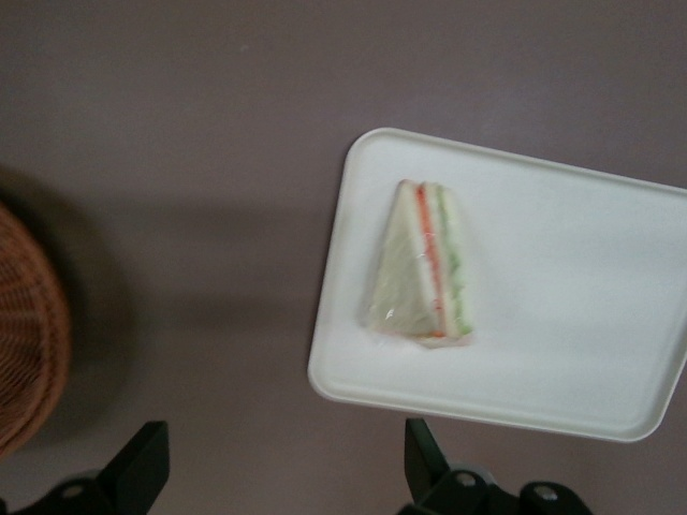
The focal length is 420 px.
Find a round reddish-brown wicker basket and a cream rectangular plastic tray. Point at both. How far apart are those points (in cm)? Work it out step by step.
Round reddish-brown wicker basket: pixel (27, 343), depth ≈ 38.3 cm
Cream rectangular plastic tray: pixel (601, 278), depth ≈ 40.8 cm
Gap across the image ≈ 55.0 cm
Depth gap = 40.8 - 38.3 = 2.5 cm
Distance = √(gap across the image² + depth gap²) = √(55.0² + 2.5²) = 55.1 cm
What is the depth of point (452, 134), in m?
0.375
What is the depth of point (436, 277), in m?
0.325
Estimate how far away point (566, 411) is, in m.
0.439
